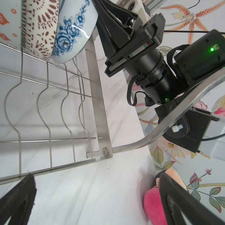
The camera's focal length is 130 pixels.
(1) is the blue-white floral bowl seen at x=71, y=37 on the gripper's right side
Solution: No.
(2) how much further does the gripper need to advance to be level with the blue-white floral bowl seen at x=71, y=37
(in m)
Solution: Projected onto the approach axis, the distance from the fingertips to the blue-white floral bowl seen at x=71, y=37 comes to 0.133 m.
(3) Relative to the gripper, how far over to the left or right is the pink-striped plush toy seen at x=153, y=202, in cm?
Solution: The side offset from the fingertips to the pink-striped plush toy seen at x=153, y=202 works out to 15.1 cm to the right.
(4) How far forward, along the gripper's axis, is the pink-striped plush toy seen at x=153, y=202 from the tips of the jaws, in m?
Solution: The approach depth from the fingertips to the pink-striped plush toy seen at x=153, y=202 is about 0.135 m.
